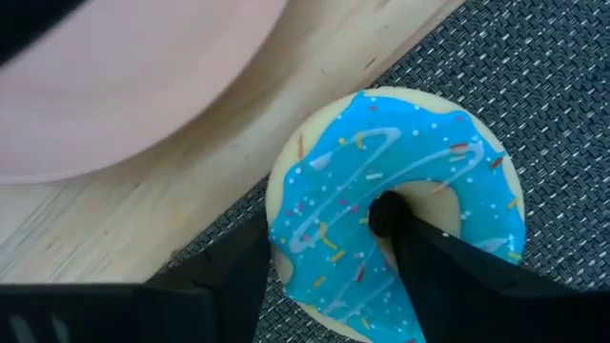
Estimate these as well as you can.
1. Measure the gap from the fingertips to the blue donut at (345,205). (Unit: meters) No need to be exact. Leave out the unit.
0.02
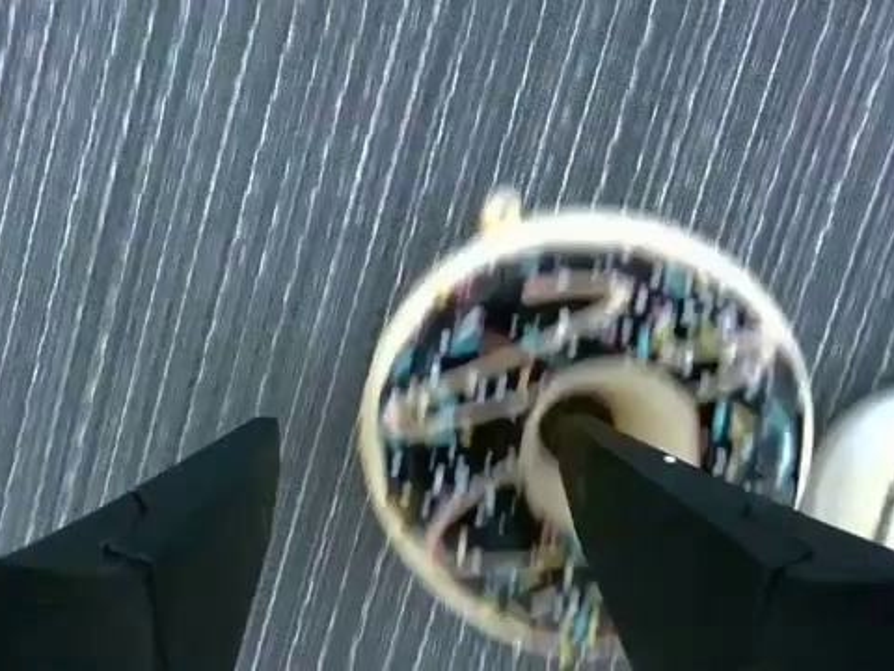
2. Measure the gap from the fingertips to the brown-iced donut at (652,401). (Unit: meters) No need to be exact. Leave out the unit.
0.04
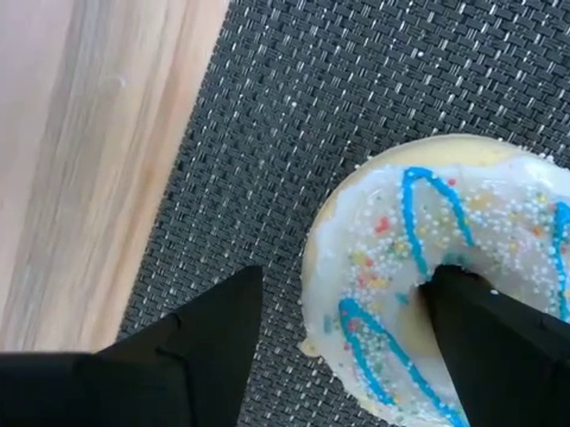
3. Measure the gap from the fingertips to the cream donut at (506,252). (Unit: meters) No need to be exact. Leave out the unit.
0.04
